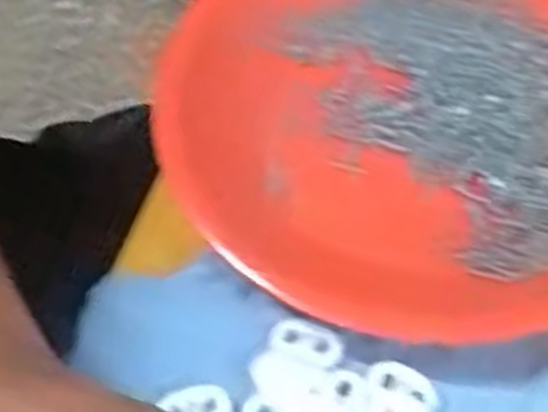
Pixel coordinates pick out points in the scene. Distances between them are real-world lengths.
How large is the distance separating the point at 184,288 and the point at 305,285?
0.140 ft

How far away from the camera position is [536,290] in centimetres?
28.7

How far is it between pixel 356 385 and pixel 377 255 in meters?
0.043

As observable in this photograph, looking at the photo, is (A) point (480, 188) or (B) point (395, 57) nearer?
(A) point (480, 188)

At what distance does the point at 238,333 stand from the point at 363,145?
8.3 centimetres

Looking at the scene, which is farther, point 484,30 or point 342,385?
point 484,30

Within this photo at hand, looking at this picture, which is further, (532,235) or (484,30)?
(484,30)

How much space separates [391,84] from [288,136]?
0.153ft

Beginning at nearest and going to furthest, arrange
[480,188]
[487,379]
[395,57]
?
[487,379] → [480,188] → [395,57]

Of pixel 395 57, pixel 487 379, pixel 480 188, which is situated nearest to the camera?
pixel 487 379

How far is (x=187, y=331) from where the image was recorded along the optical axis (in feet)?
0.998

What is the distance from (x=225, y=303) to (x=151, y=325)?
0.024 m

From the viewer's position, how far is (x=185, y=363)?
0.301 metres

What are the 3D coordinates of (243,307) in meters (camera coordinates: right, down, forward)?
(-0.009, 0.032, 0.304)

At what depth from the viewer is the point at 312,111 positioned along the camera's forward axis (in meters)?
0.347

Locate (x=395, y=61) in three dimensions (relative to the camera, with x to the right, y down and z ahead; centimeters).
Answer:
(4.7, -5.7, 35.8)

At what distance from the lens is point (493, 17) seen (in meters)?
0.368

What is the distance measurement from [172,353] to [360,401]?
0.061 metres

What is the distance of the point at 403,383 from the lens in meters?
0.286

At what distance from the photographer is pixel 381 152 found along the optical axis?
33.5cm

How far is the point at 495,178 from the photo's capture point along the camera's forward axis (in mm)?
322

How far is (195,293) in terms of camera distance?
0.308 metres

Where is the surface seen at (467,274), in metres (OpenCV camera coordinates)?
(0.063, 0.022, 0.300)
